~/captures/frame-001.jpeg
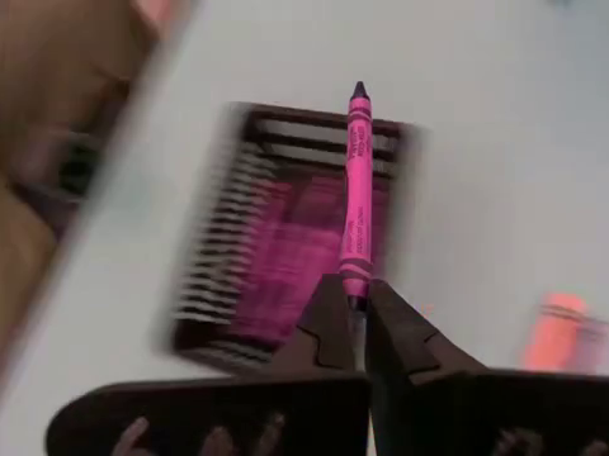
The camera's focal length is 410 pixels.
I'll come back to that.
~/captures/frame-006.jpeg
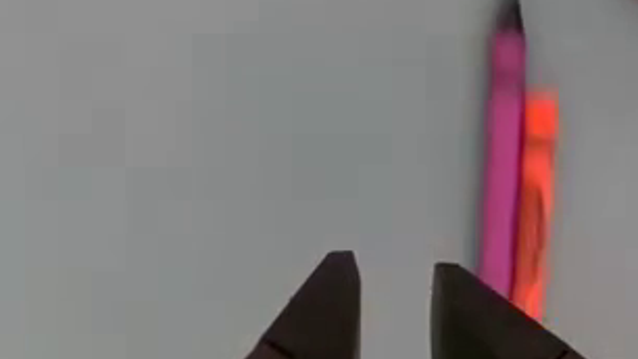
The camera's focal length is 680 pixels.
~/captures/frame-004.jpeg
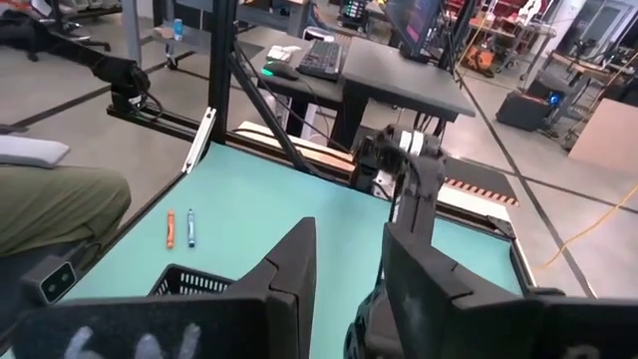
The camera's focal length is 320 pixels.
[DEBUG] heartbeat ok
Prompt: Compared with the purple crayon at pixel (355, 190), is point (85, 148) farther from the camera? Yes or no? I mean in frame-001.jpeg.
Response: yes

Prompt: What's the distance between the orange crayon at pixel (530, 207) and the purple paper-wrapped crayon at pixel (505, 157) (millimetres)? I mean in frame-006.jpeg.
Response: 14 mm

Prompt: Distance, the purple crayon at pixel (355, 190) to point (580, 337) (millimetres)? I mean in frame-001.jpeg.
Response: 191 mm

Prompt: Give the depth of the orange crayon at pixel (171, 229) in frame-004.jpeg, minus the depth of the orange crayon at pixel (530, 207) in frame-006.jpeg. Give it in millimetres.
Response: 384 mm

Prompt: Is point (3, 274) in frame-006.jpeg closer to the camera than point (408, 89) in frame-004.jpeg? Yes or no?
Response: yes

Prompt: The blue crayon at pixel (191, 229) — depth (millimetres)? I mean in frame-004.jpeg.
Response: 565 mm

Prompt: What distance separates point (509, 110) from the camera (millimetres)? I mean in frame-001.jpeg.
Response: 270 mm

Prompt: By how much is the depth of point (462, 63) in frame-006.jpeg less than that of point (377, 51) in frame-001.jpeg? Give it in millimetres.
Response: 137 mm

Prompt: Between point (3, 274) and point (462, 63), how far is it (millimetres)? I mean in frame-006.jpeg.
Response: 128 mm

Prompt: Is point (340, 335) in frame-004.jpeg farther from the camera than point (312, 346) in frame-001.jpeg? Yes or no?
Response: yes

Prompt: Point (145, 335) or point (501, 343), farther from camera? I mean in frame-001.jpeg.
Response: point (145, 335)

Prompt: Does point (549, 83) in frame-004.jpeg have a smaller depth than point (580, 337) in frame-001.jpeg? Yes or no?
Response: no

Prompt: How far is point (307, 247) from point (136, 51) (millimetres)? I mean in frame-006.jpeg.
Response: 65 mm

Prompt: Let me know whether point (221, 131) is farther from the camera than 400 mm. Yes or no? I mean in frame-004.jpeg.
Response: yes

